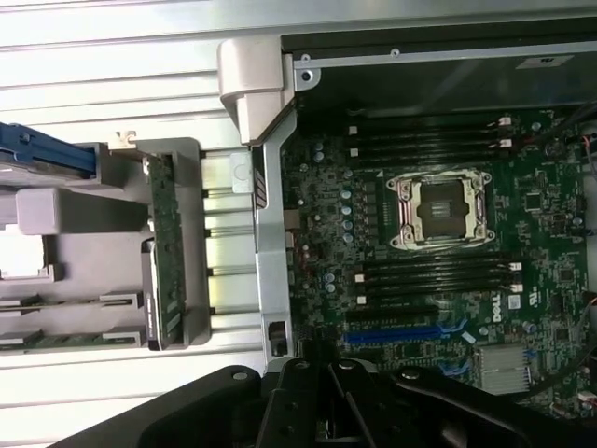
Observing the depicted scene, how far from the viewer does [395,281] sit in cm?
35.3

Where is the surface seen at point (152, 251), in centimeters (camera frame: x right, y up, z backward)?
(-11.4, -1.8, -28.9)

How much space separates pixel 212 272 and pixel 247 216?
67mm

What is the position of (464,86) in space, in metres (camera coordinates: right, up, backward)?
(0.127, 0.108, -0.277)

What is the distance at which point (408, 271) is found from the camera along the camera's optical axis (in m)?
0.353

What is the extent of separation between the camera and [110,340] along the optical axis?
34.5 centimetres

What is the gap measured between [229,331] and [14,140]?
24.2 centimetres

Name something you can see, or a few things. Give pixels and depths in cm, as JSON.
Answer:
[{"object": "empty processor socket", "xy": [440, 210], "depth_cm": 35.2}]

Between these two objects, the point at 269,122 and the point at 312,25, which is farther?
the point at 312,25

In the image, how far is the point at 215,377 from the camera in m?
0.099

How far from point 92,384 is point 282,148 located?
1.069ft

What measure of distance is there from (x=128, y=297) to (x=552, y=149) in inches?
16.85

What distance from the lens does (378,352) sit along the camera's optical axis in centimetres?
35.6

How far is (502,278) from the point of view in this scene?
13.85 inches

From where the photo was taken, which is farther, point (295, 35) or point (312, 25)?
point (312, 25)

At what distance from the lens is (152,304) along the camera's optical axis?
0.954 feet

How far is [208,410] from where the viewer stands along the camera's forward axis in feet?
0.290

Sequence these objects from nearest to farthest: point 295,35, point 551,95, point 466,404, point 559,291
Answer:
point 466,404 < point 295,35 < point 551,95 < point 559,291
